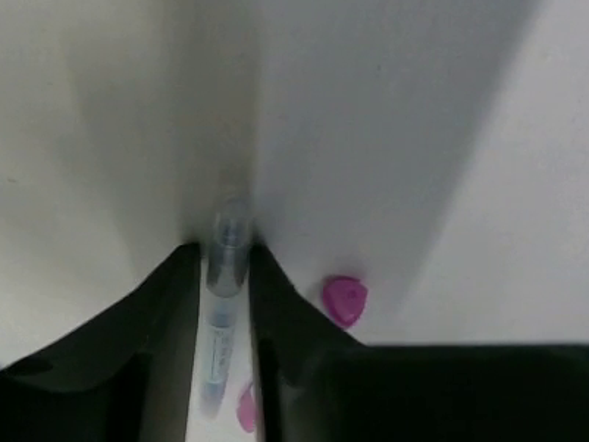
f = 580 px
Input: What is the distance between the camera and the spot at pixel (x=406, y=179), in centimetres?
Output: Around 12.1 cm
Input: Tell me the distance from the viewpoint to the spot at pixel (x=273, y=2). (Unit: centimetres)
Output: Around 8.6 cm
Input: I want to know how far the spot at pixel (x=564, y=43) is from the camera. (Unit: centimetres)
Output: Around 9.1 cm
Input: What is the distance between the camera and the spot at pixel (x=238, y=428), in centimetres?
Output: Around 28.1 cm
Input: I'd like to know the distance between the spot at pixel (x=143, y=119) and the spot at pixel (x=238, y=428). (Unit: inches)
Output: Around 8.3 in
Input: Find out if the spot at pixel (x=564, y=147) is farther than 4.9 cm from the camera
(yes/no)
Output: Yes
